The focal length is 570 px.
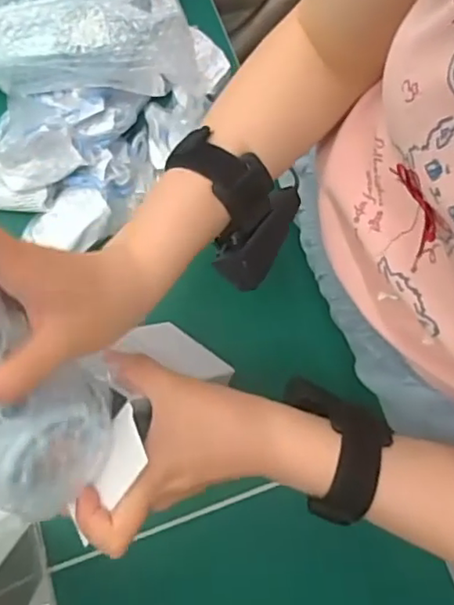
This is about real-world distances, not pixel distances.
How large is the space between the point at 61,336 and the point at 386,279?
17.2 cm

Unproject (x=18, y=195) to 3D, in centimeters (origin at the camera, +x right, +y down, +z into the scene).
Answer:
(-19.0, -9.8, 49.7)

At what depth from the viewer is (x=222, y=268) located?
1.245 ft

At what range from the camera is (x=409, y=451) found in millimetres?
366

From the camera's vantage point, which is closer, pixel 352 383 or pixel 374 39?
pixel 374 39

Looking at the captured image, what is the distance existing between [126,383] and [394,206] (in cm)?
17.9

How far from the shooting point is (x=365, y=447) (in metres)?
0.37

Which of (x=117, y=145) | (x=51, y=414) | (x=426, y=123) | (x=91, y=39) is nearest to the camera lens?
(x=426, y=123)

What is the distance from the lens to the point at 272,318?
54.2 cm

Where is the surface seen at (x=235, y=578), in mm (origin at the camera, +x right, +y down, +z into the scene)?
(1, 352, 930)

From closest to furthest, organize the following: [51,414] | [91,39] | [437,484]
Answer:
[51,414] < [437,484] < [91,39]

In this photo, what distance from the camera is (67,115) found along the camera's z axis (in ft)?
1.59

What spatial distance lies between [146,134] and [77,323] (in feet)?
0.98

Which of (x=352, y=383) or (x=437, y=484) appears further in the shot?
(x=352, y=383)

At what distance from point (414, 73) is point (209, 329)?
0.34 m

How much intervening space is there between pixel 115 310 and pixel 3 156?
0.902 ft

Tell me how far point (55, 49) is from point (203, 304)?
262mm

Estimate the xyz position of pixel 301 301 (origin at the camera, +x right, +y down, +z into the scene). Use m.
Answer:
(0.064, -0.009, 0.544)

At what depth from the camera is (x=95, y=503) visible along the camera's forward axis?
328mm

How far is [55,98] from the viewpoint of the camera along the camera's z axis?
0.50 meters

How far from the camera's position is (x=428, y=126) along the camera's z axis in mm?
225

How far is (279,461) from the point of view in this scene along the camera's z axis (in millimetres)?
362

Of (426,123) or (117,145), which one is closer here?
(426,123)
